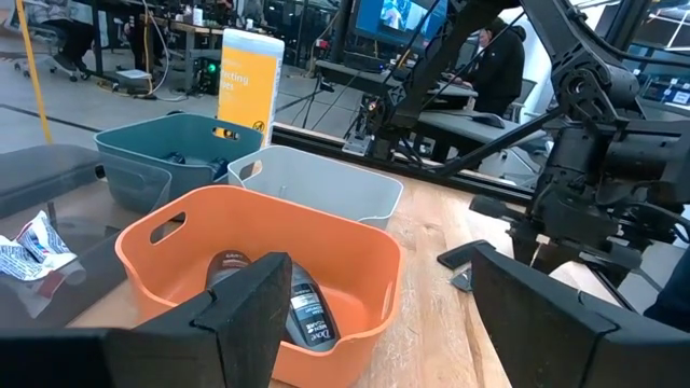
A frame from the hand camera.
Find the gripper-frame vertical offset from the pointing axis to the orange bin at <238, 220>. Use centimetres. 8.8 centimetres down
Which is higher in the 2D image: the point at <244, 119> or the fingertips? the point at <244, 119>
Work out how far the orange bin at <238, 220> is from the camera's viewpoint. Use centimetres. 35.4 centimetres
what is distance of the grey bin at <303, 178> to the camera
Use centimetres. 51.3 centimetres
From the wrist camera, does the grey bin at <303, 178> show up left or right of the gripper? left
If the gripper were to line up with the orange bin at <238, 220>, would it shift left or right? left
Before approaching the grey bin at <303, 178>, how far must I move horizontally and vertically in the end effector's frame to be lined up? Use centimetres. 7.7 centimetres left and 9.4 centimetres down
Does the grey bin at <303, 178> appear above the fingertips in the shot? yes
